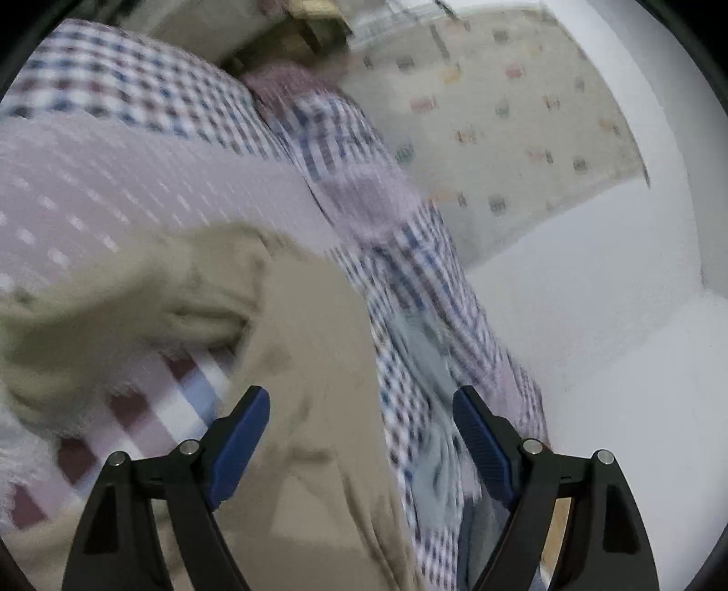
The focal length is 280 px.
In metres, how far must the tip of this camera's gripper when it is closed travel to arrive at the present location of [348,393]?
0.172

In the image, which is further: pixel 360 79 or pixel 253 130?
pixel 360 79

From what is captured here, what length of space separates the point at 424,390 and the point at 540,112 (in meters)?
1.404

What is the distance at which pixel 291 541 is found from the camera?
5.81 inches

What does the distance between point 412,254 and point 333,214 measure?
24.2 cm

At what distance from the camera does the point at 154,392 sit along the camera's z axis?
127 millimetres

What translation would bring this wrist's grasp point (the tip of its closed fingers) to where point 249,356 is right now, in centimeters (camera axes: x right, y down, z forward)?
(-8.2, -0.5, 6.5)

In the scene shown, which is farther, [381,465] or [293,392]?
[381,465]

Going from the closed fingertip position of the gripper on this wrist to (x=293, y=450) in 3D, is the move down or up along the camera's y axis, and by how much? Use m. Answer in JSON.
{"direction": "down", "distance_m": 0.071}

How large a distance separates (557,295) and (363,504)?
4.808 feet

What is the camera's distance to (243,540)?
0.119 meters

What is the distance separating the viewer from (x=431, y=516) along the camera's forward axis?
344 mm

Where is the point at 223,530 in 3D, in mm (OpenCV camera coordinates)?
(-80, 125, 113)

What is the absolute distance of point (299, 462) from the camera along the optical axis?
7.83 inches

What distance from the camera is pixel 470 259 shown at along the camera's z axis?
1.223 metres

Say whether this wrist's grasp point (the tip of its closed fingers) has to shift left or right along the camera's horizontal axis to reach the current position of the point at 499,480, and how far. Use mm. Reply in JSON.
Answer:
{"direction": "right", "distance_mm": 41}

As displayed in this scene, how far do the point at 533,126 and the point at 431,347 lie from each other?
120.0cm

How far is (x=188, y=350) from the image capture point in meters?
0.165

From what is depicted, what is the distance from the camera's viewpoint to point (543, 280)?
1199 millimetres

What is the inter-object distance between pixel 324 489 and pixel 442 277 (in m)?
0.703

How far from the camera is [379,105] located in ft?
3.301

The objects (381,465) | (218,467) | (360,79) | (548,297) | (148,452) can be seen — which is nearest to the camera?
(218,467)

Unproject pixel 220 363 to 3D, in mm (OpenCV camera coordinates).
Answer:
(-103, 35, 188)

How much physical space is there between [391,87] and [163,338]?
137.0 centimetres

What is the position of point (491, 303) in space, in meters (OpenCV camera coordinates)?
(0.659, -0.060, 1.285)

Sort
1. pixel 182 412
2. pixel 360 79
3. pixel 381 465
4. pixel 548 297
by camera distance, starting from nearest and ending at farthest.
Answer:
pixel 182 412 → pixel 381 465 → pixel 360 79 → pixel 548 297
